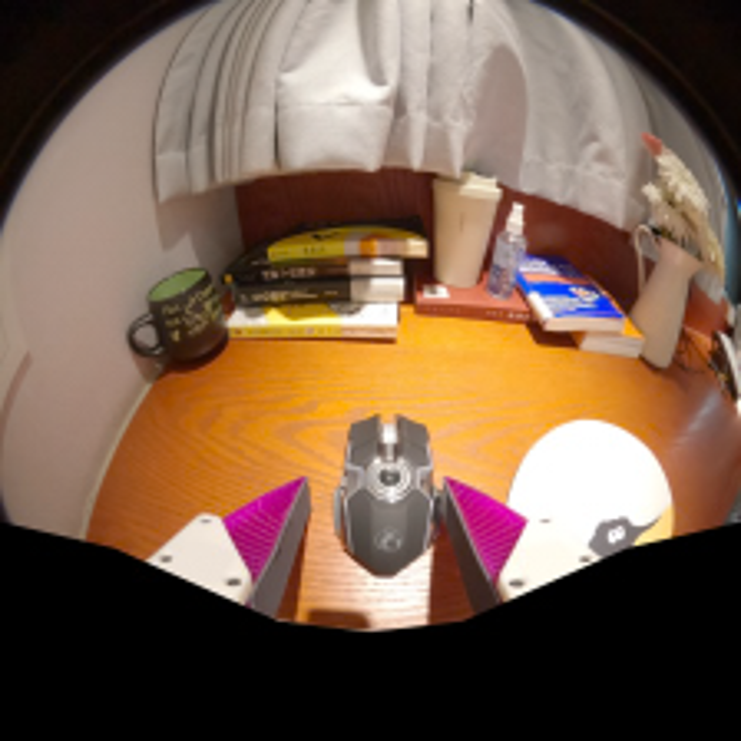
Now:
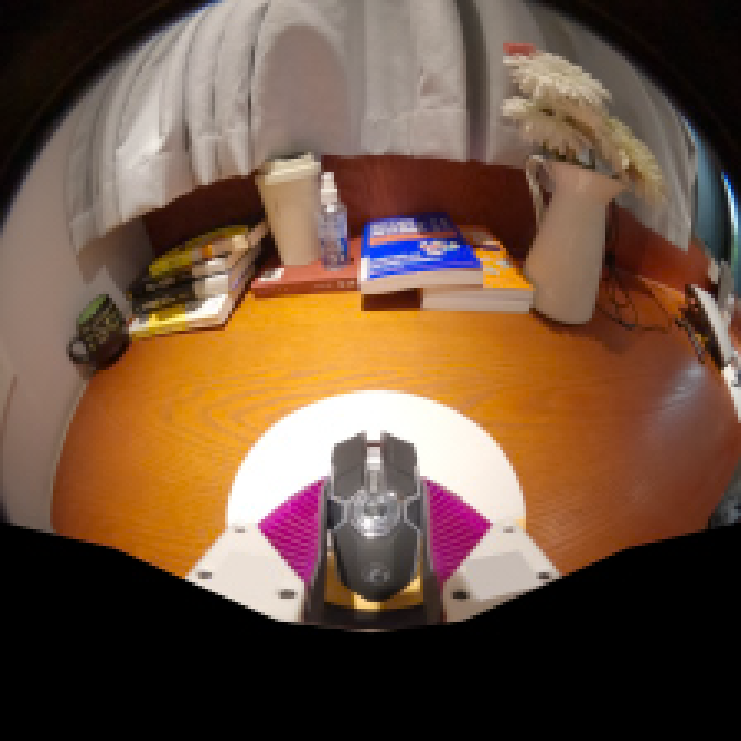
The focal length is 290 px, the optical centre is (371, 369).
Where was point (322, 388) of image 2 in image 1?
[544, 418]
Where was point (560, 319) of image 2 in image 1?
[654, 363]
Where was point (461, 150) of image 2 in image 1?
[621, 219]
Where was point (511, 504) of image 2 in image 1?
[664, 496]
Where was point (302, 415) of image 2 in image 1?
[542, 444]
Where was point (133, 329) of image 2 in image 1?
[236, 324]
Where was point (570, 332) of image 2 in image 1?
[661, 374]
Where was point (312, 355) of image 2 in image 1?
[518, 385]
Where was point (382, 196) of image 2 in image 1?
hidden
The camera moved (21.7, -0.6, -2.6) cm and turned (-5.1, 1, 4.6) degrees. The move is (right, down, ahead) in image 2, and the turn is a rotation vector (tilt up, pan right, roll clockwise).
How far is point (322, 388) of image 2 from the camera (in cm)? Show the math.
Same point in image 1: (544, 418)
Lens distortion: too large to triangulate
Depth by eye ≈ 27.9 cm
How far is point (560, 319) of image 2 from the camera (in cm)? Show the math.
Same point in image 1: (654, 363)
Lens distortion: too large to triangulate
Depth by eye ≈ 32.2 cm
